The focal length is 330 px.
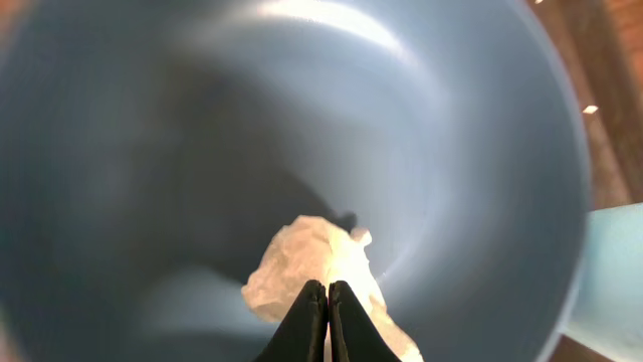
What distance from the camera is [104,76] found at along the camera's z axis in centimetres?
12.8

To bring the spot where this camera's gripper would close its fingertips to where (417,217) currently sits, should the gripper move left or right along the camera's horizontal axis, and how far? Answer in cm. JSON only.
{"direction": "right", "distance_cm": 4.6}

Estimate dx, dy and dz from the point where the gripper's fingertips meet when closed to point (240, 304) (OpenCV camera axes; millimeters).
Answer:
(-34, 18, 42)

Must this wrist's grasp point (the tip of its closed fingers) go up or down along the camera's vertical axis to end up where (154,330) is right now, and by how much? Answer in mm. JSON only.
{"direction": "down", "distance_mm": 21}

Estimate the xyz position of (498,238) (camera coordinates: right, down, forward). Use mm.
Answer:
(77, 25, 143)

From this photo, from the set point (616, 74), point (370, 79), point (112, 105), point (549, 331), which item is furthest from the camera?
point (616, 74)

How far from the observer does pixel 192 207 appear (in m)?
0.140

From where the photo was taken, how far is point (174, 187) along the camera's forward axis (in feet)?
0.458

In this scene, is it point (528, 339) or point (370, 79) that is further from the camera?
point (370, 79)

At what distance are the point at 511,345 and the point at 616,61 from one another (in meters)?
0.188

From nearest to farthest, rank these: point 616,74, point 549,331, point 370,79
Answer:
1. point 549,331
2. point 370,79
3. point 616,74

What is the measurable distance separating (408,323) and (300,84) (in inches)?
4.69

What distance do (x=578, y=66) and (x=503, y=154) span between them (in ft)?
0.323

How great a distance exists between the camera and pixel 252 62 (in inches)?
6.01

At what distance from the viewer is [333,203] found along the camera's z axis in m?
0.152

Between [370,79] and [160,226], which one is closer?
[160,226]

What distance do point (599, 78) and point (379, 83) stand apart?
0.139 meters

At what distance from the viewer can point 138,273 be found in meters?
0.128

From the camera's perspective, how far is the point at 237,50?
0.499ft

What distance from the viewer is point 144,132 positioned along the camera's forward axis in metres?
0.140

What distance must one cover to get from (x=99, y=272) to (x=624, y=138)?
0.907 feet

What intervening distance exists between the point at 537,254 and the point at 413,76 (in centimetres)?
9.7

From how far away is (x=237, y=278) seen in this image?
0.139m

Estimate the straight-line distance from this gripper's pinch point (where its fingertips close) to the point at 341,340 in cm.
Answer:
3.1

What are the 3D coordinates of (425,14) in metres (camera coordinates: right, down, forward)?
(0.047, -0.078, 0.151)

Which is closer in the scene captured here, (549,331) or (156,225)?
(549,331)

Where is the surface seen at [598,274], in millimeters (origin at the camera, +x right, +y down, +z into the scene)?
(100, 34, 118)
